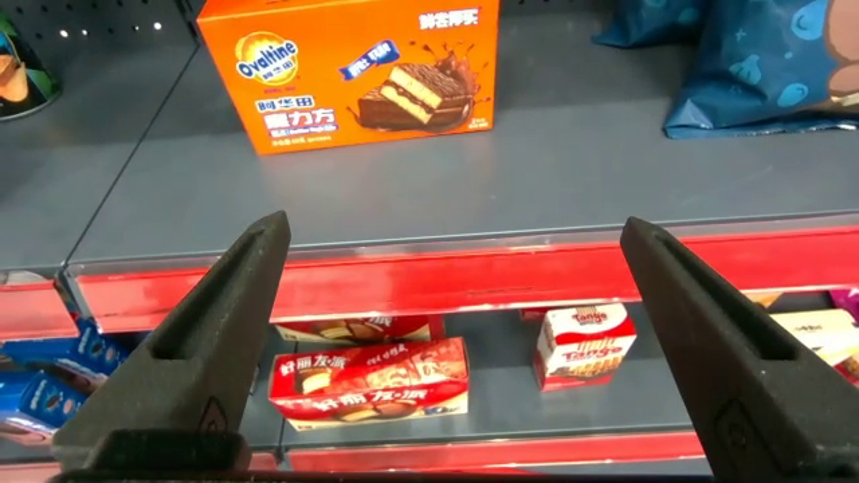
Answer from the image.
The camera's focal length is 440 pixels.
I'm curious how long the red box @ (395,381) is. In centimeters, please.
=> 23.9 centimeters
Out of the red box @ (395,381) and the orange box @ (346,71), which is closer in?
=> the orange box
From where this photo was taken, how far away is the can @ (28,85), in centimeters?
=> 38.4 centimeters
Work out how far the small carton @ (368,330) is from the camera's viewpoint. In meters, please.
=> 0.628 meters
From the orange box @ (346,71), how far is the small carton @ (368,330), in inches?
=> 16.6 inches
